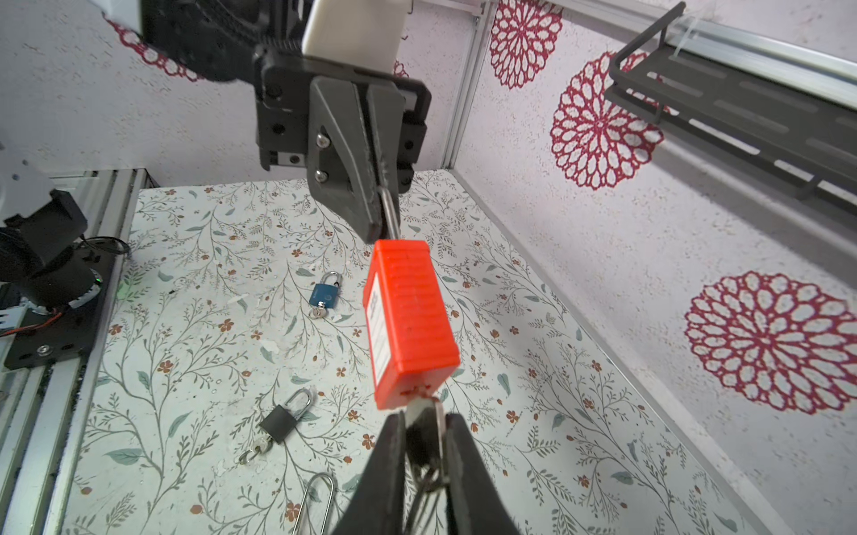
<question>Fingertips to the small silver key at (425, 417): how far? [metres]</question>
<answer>0.008 m</answer>
